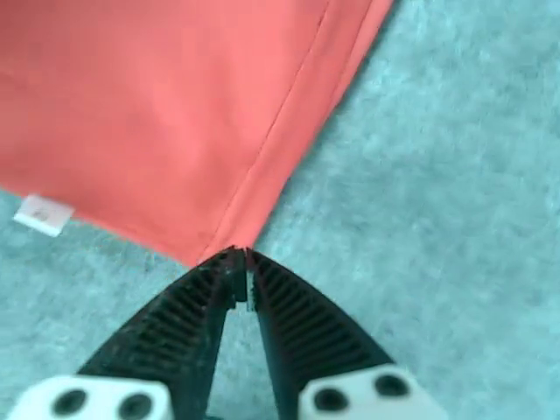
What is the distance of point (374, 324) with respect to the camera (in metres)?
0.209

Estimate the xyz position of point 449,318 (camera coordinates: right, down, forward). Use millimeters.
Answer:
(94, 61, 214)

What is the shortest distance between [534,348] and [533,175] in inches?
4.12

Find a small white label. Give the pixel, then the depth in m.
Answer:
(42, 214), 0.160 m

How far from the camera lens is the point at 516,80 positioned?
18.4 cm

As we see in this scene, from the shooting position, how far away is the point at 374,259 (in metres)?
0.199

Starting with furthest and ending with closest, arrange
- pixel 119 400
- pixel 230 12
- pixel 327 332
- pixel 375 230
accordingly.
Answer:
pixel 375 230
pixel 230 12
pixel 327 332
pixel 119 400

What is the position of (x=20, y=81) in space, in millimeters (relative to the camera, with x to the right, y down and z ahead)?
(-100, -48, 156)

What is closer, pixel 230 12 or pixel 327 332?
pixel 327 332

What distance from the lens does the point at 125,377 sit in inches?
3.13

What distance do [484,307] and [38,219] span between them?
0.724ft

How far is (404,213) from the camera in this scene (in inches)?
7.64

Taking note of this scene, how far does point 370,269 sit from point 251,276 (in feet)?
0.319

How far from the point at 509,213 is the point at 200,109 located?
16.2 cm

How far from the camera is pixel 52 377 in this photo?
19.2 cm

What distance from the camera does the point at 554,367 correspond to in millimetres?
239

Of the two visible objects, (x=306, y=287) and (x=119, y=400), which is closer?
(x=119, y=400)

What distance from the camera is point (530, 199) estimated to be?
20.4 cm
